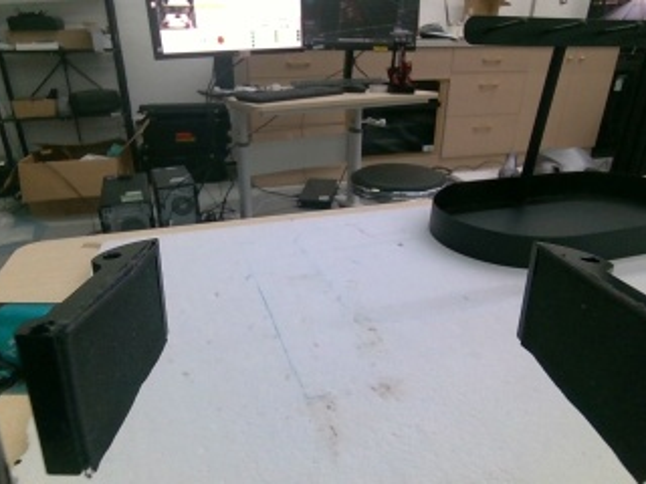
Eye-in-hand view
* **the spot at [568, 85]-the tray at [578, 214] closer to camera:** The tray at [578, 214]
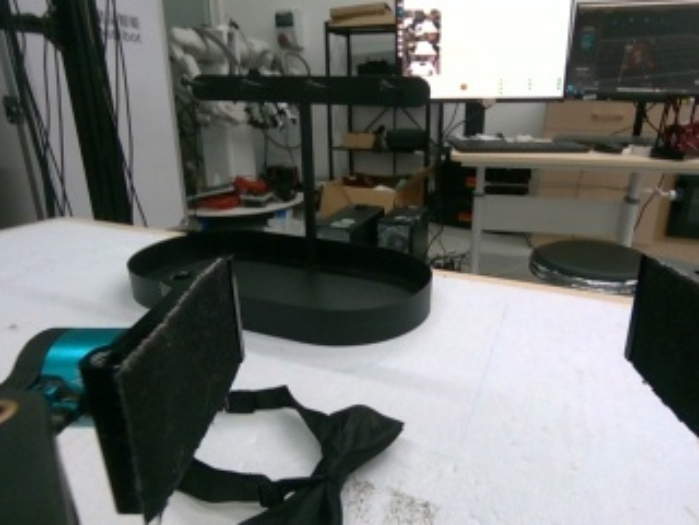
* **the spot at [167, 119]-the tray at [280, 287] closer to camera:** The tray at [280, 287]
